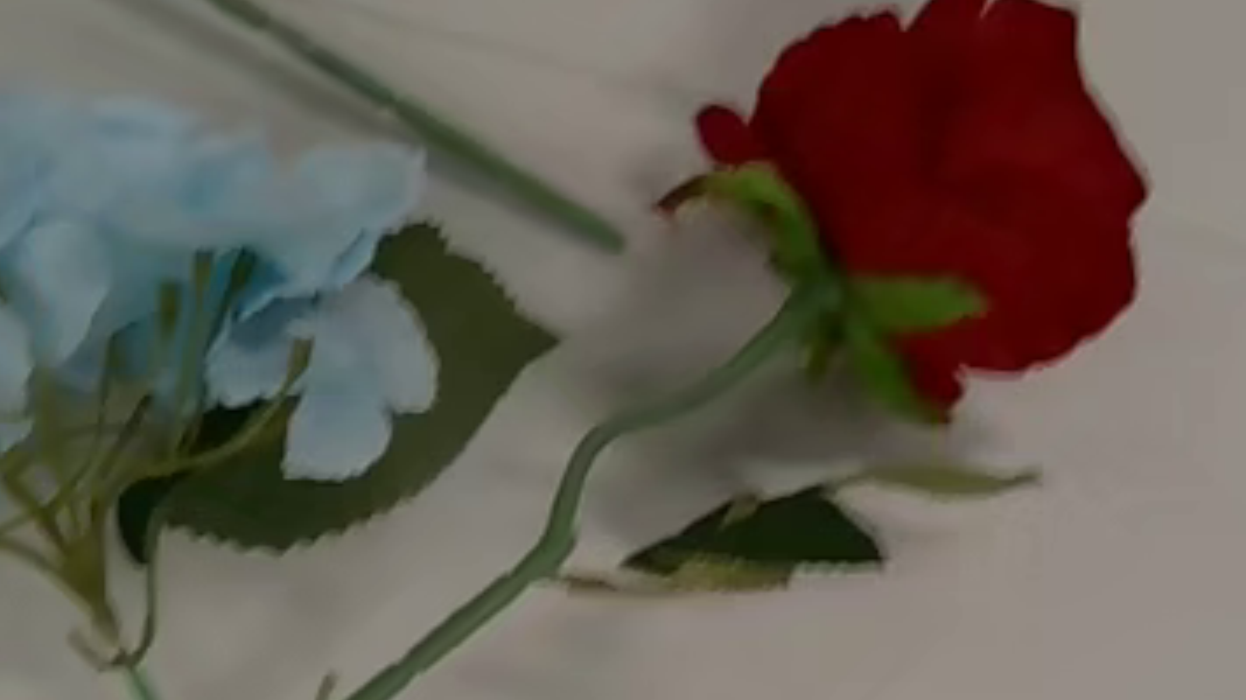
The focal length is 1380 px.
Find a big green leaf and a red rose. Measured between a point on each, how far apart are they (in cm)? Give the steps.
Big green leaf: pixel (477, 337), depth ~ 32.0 cm
Red rose: pixel (985, 141), depth ~ 26.7 cm
Offset across the image ~ 10.5 cm
Depth offset = 32.0 - 26.7 = 5.3 cm
Distance = sqrt(offset across the image**2 + depth offset**2) = sqrt(10.5**2 + 5.3**2) = 11.8 cm
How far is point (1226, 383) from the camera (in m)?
0.346
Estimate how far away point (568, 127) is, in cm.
32.6
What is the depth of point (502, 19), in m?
0.323
